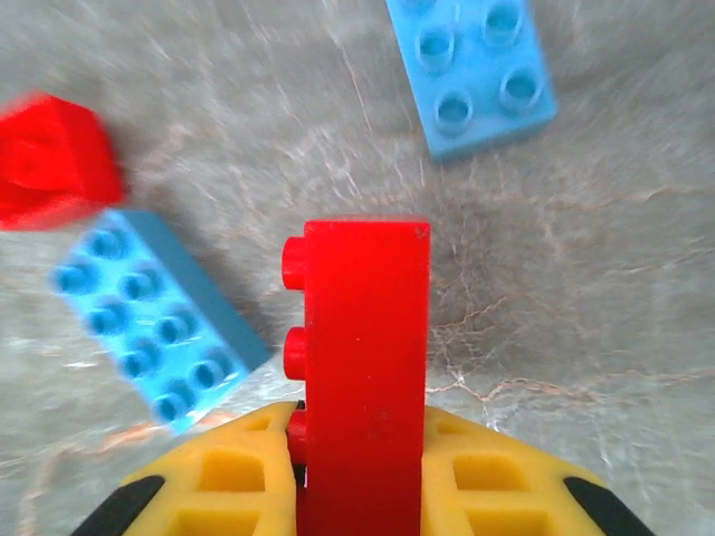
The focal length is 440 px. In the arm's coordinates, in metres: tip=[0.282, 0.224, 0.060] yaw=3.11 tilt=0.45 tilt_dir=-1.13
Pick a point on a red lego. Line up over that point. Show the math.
Red lego: pixel (363, 370)
Spot straight below the gripper: (393, 370)
Offset right in the picture ≈ 0.005 m (measured parallel to the ground, though from here the point appears left of the landing spot)
Offset up in the picture ≈ 0.020 m
Picture right, in the arm's axes = (cos(yaw), sin(yaw)) = (cos(3.11), sin(3.11)) = (-1.000, 0.032)
Picture up, in the arm's axes = (-sin(yaw), cos(yaw)) = (-0.032, -1.000)
Move = offset right × picture right + offset up × picture up = 0.005 × (-1.000, 0.032) + 0.020 × (-0.032, -1.000) = (-0.006, -0.020) m
Goal = tip + move = (0.282, 0.224) + (-0.006, -0.020) = (0.276, 0.204) m
Length of the move = √((-0.006)² + (-0.020)²) = 0.021 m
Lined up before the move (within 0.02 m)? 0.021 ≥ 0.02, so no
